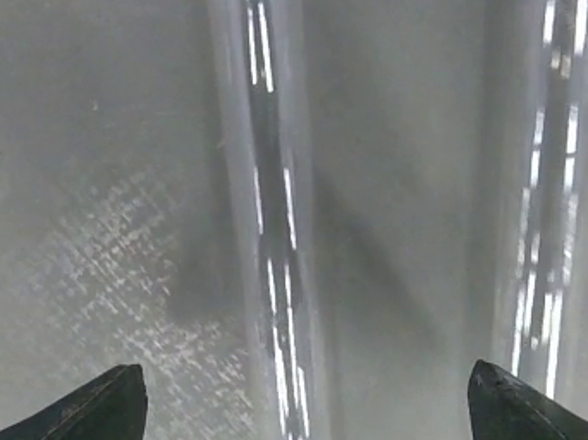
(1) Which of the spot at (121,346) and the spot at (336,67) is at the greater distance from the camera?
Solution: The spot at (121,346).
